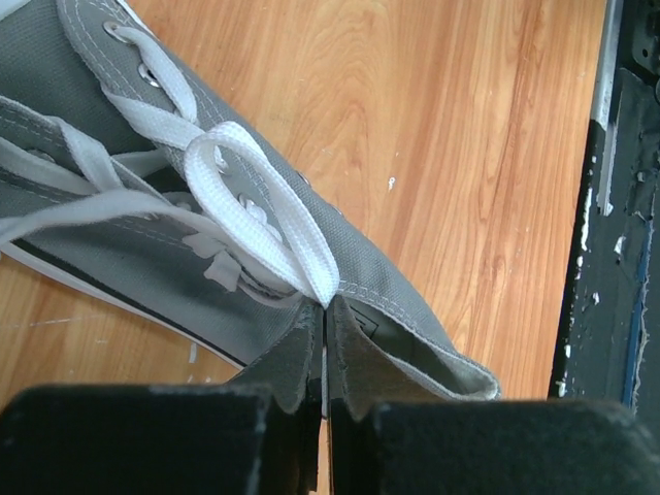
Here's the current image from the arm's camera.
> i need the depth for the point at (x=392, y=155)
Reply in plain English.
The range from the camera to the point at (x=392, y=155) is 23.1 cm.
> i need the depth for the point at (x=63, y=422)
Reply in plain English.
The range from the camera to the point at (x=63, y=422) is 3.2 cm.
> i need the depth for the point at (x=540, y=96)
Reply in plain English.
The range from the camera to the point at (x=540, y=96) is 28.0 cm.
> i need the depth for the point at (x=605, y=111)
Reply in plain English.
The range from the camera to the point at (x=605, y=111) is 30.7 cm.
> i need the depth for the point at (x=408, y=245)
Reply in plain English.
The range from the camera to the point at (x=408, y=245) is 23.2 cm.
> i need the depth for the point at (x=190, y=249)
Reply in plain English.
The range from the camera to the point at (x=190, y=249) is 15.1 cm.
